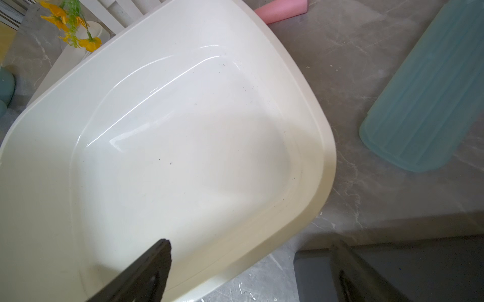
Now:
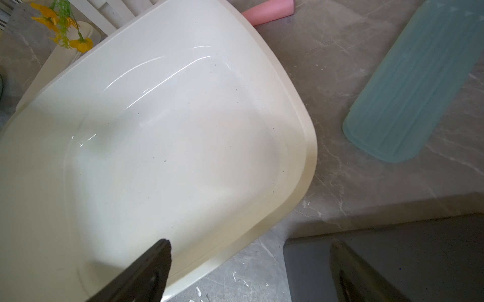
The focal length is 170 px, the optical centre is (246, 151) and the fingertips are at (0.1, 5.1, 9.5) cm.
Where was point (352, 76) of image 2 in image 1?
[370, 77]
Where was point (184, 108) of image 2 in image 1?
[191, 109]
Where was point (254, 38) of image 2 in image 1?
[266, 37]
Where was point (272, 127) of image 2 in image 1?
[282, 130]
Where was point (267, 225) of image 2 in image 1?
[280, 240]
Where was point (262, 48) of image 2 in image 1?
[276, 46]
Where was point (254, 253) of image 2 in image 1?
[262, 264]
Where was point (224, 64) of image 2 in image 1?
[233, 64]
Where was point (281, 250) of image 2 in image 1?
[291, 263]
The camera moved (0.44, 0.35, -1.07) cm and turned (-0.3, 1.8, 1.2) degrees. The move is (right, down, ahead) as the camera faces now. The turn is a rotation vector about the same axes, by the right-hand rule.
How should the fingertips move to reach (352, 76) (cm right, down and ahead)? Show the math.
Match in image 1: (370, 77)
Lens distortion: small
With the camera's turn undone = (370, 77) rotated by (0.3, -1.8, -1.2) degrees = (361, 75)
Shift in x = 361 − 352 = 9 px, too small to triangulate
Depth by eye ≈ 22.1 cm
Right of the camera ≈ 13.7 cm
Down from the camera ≈ -9.2 cm
Offset = (right, down, depth) − fingertips = (13.7, -9.2, 22.1) − (0.1, 5.1, 9.5) = (13.6, -14.3, 12.6) cm
Between the fingers? no
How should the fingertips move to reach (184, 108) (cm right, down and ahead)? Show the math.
Match in image 1: (191, 109)
Lens distortion: small
With the camera's turn undone = (191, 109) rotated by (0.3, -1.8, -1.2) degrees = (184, 109)
Shift in y = 109 − 108 = 1 px, too small to triangulate
Depth by eye ≈ 26.3 cm
Right of the camera ≈ -9.6 cm
Down from the camera ≈ -6.3 cm
Offset = (right, down, depth) − fingertips = (-9.6, -6.3, 26.3) − (0.1, 5.1, 9.5) = (-9.7, -11.4, 16.8) cm
Between the fingers? no
